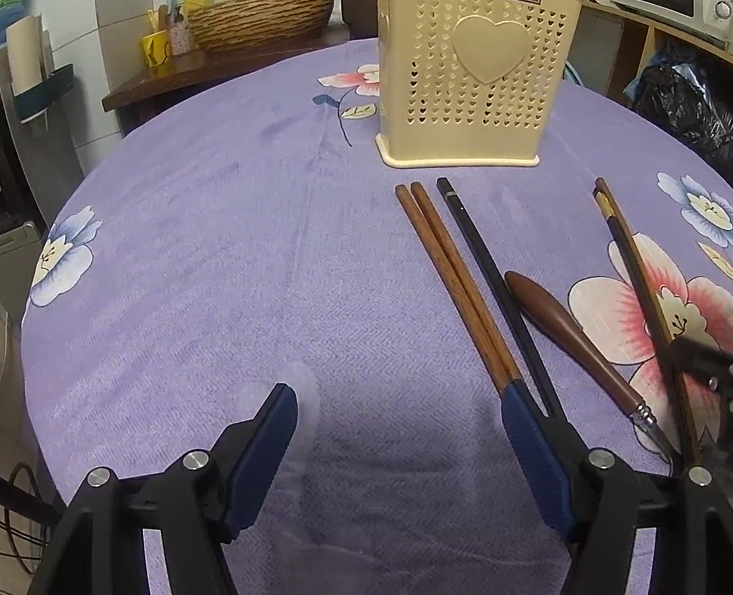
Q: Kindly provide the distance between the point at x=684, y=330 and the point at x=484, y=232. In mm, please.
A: 141 millimetres
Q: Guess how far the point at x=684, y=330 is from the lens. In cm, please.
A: 15.5 centimetres
